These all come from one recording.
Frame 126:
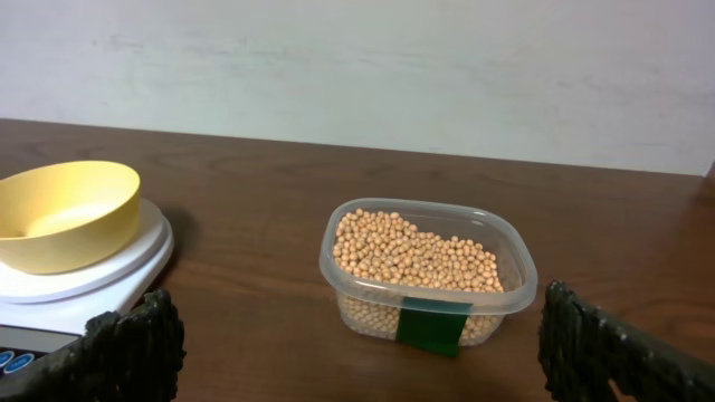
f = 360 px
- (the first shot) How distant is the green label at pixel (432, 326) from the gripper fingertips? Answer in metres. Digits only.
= 0.187
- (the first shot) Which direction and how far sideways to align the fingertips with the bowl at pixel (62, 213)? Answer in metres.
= 0.268 to the left
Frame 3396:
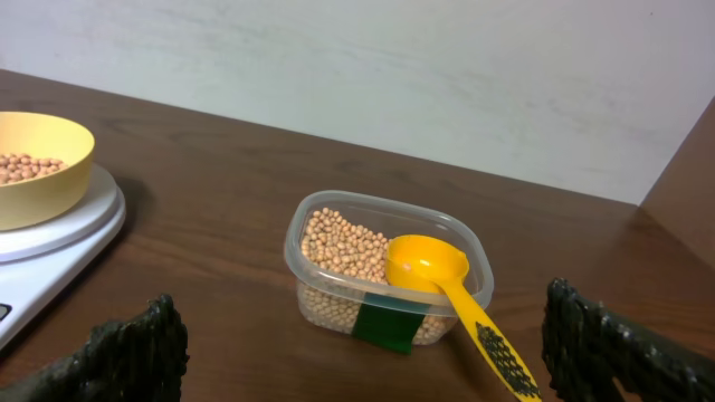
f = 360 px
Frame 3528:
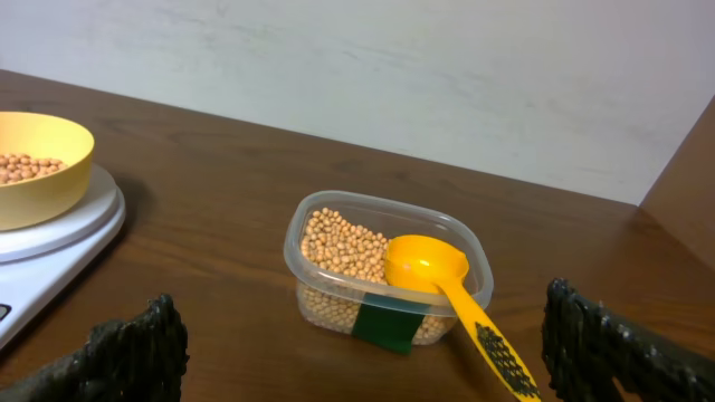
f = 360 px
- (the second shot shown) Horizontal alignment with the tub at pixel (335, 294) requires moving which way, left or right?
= left
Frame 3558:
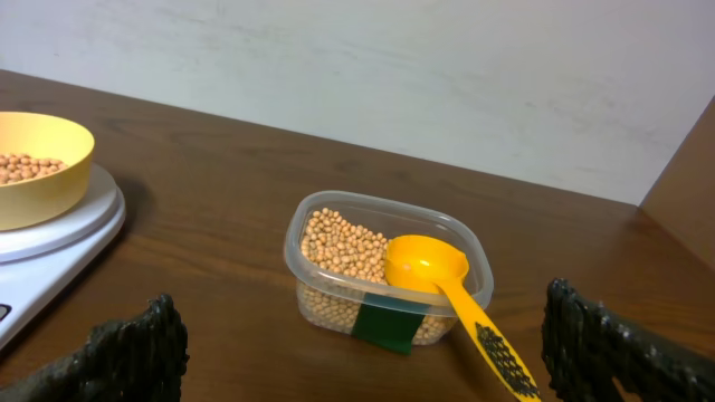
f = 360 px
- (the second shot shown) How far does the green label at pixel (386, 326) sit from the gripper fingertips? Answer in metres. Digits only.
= 0.186
